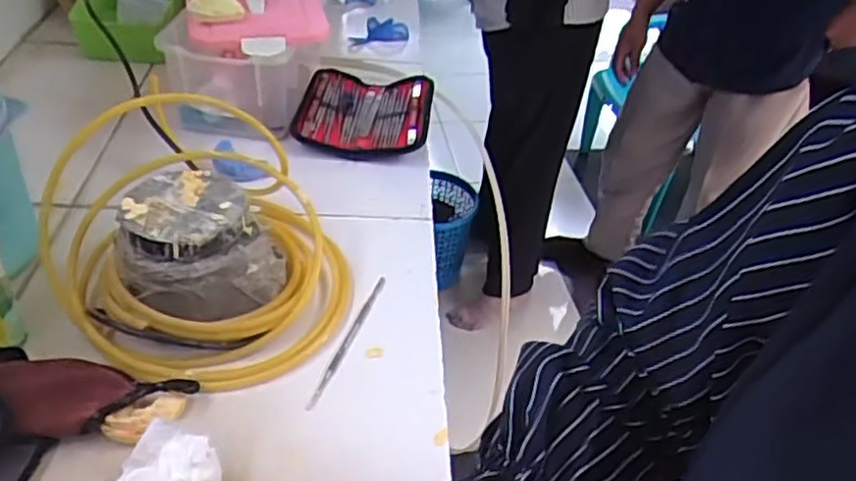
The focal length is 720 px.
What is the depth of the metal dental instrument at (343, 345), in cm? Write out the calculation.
Opposite edges: (384, 277), (307, 411)
Actual size ≈ 14.3 cm
Size in the image = √((384 - 307)² + (411 - 277)²) = 155 px
Depth = focal length · actual size / size in the image = 720 · 14.3 / 155 = 66.4 cm
